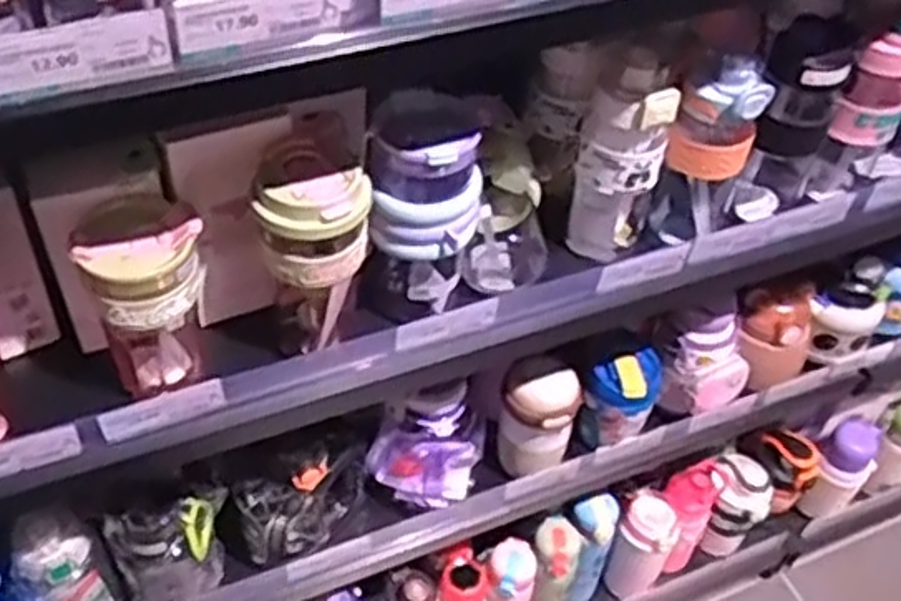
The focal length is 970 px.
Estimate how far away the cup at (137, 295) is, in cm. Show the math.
Edges: (137, 192), (137, 398)
True size ≈ 16.0 cm
Size in pixels = 398 − 192 = 206 px
Depth = focal length × true size ÷ size in pixels = 970 × 16.0 ÷ 206 = 75.3 cm
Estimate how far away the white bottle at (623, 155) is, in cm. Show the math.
Edges: (648, 49), (592, 259)
True size ≈ 19.3 cm
Size in pixels = √((648 − 592)² + (259 − 49)²) = 217 px
Depth = focal length × true size ÷ size in pixels = 970 × 19.3 ÷ 217 = 86.3 cm
